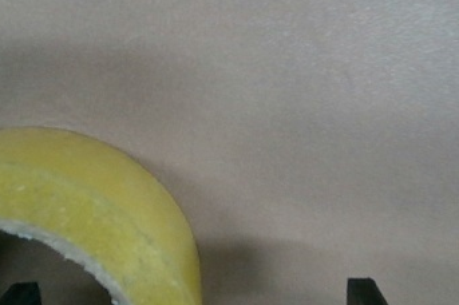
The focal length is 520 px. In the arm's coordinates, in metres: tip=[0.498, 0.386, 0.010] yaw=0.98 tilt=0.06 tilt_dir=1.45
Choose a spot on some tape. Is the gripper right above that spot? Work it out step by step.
Tape: pixel (58, 189)
Spot straight below the gripper: (195, 289)
Gap right in the picture ≈ -0.030 m
Gap up in the picture ≈ 0.043 m
Picture right, in the arm's axes = (cos(yaw), sin(yaw)) = (cos(0.98), sin(0.98)) = (0.557, 0.830)
Picture up, in the arm's axes = (-sin(yaw), cos(yaw)) = (-0.830, 0.557)
Move = gap right * picture right + gap up * picture up = -0.030 * (0.557, 0.830) + 0.043 * (-0.830, 0.557) = (-0.052, -0.001) m
Goal = tip + move = (0.498, 0.386) + (-0.052, -0.001) = (0.446, 0.385) m
Length of the move = sqrt((-0.052)^2 + (-0.001)^2) = 0.052 m
Lined up (within 0.02 m)? 0.052 >= 0.02, so no
